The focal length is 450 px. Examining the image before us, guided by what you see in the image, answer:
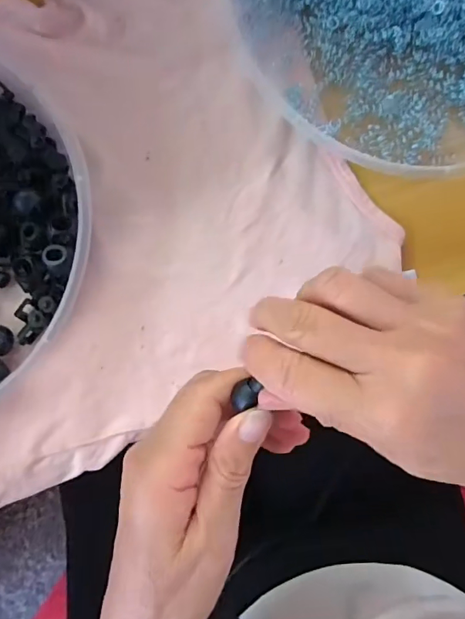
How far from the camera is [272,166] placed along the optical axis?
0.925 feet

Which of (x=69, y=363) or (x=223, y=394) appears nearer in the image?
(x=223, y=394)

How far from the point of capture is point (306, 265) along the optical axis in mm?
283

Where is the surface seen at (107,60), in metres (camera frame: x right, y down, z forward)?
(-0.079, -0.157, 0.286)

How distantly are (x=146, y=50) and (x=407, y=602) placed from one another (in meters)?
0.397

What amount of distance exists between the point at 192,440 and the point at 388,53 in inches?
10.24

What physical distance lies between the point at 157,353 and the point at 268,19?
0.219 meters

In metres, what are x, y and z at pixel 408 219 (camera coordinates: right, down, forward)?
(0.112, -0.057, 0.285)

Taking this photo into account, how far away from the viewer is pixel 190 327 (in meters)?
0.276

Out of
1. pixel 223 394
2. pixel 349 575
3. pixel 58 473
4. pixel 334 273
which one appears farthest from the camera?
pixel 349 575

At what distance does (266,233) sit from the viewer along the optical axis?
0.281 meters

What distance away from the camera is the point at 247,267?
280 millimetres

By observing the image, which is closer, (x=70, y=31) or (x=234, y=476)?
(x=234, y=476)

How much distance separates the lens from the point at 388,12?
0.274 meters

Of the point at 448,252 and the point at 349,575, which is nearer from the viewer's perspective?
the point at 448,252

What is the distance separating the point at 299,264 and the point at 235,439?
0.127 meters

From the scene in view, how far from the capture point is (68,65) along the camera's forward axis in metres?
0.283

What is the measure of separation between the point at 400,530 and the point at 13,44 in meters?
0.459

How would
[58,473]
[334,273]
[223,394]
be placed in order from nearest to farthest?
[334,273], [223,394], [58,473]

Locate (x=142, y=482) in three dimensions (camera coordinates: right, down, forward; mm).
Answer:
(-37, 72, 190)

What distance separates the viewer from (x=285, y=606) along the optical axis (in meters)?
0.314

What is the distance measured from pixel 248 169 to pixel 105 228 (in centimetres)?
9.5

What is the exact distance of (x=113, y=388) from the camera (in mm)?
276
